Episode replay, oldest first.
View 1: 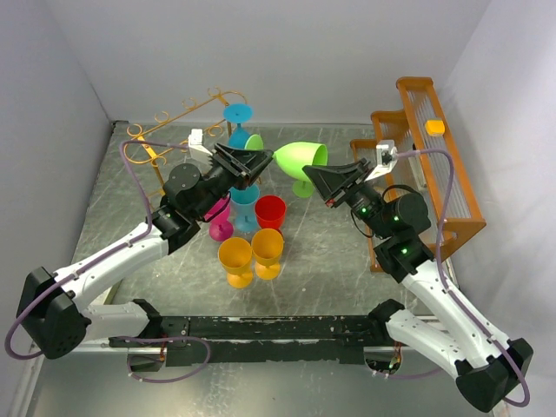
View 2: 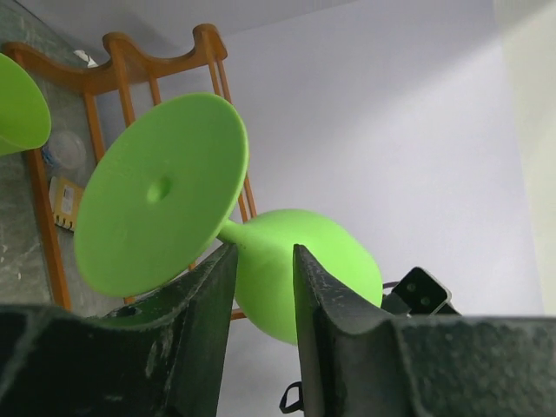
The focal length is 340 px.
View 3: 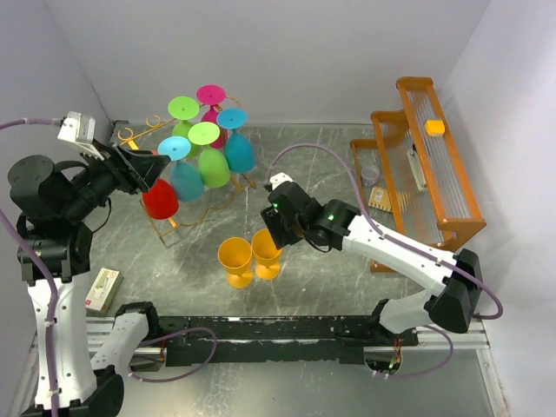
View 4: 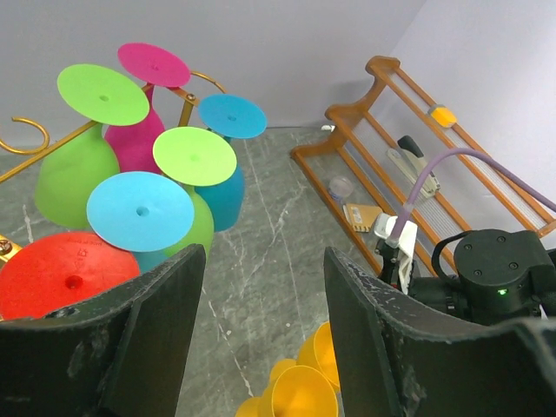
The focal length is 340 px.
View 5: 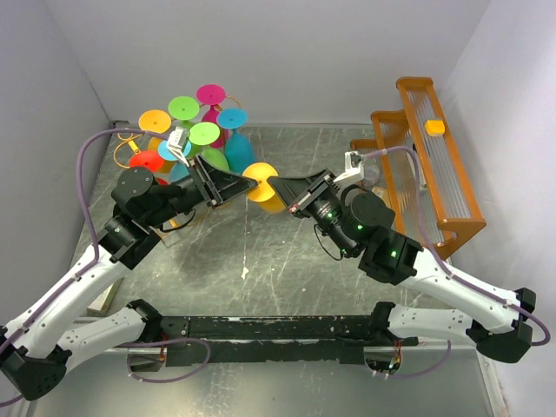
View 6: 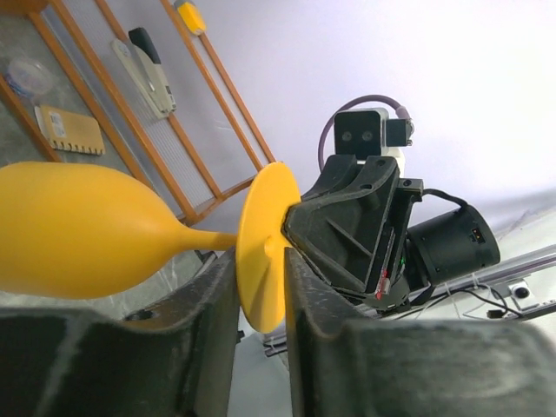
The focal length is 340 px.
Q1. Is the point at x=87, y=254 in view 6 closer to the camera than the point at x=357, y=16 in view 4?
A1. Yes

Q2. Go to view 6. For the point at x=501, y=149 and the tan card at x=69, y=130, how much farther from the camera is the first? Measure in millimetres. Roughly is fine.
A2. About 139 millimeters

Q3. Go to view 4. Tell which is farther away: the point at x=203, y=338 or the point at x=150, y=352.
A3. The point at x=203, y=338

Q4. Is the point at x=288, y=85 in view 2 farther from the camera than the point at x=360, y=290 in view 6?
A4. Yes

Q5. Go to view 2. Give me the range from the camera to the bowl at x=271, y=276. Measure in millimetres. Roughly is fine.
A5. About 160 millimeters

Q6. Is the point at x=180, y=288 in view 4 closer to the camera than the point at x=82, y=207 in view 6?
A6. Yes

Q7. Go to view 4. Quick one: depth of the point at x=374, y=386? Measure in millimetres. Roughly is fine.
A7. About 84 millimeters

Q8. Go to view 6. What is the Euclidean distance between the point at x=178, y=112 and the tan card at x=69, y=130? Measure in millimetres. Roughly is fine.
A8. About 228 millimeters

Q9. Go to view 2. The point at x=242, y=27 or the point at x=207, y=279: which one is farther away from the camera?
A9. The point at x=242, y=27

